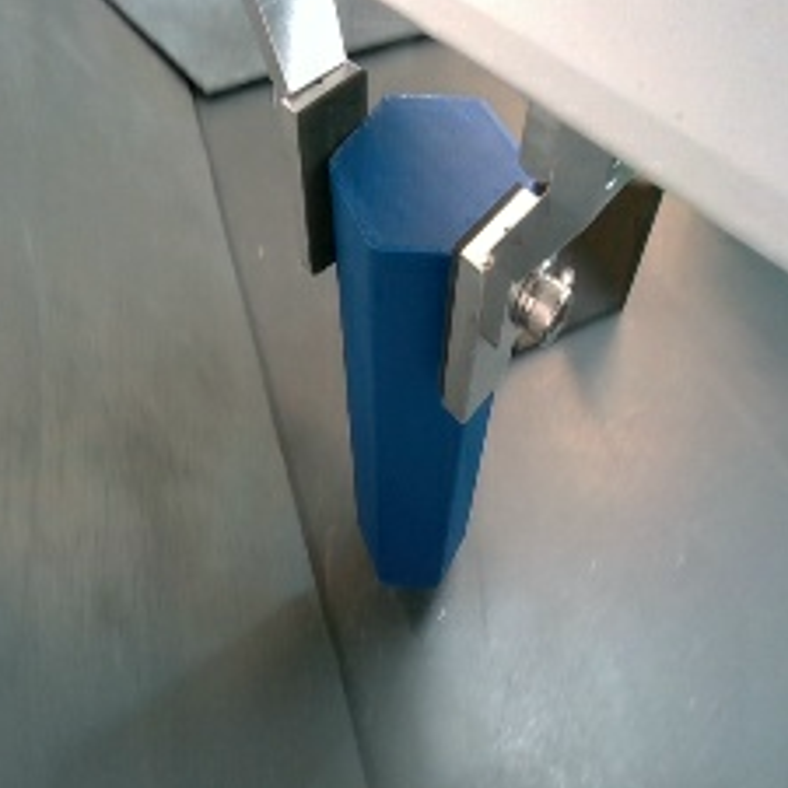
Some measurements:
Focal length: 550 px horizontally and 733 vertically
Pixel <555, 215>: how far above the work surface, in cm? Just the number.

18.8

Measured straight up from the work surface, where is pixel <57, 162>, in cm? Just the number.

8.4

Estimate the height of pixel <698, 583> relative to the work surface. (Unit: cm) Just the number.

0.0

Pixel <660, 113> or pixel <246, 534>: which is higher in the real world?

pixel <660, 113>

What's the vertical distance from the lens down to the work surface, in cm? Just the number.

25.4

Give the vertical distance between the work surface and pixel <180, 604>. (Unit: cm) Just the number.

6.0

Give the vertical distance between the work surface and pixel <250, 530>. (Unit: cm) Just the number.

3.3

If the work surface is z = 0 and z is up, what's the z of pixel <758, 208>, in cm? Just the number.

21.5

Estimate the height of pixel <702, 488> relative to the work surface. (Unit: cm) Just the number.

0.0

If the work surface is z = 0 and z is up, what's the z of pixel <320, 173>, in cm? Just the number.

17.0

